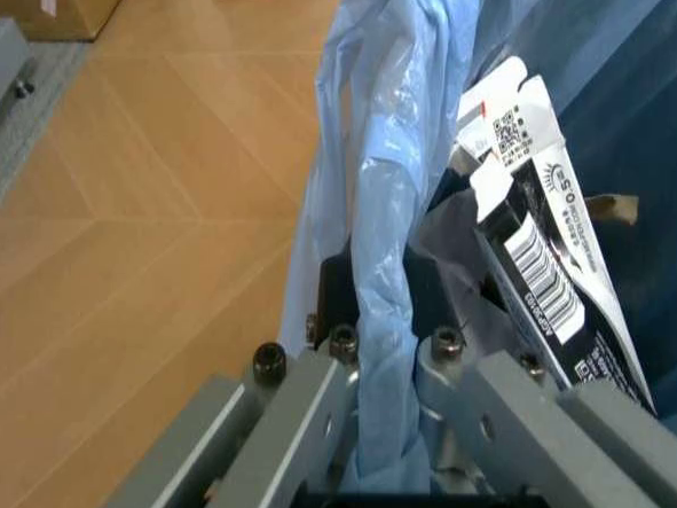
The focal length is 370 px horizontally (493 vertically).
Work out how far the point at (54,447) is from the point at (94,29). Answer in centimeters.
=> About 79.2 cm apart.
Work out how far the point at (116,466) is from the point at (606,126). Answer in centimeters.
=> About 59.5 cm apart.
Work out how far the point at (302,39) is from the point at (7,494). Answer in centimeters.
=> About 83.8 cm apart.
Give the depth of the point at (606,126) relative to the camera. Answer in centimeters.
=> About 20.1 cm from the camera.
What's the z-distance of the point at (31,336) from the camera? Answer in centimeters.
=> 59.0 cm or so.
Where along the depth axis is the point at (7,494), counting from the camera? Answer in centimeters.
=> Estimated at 49.2 cm.
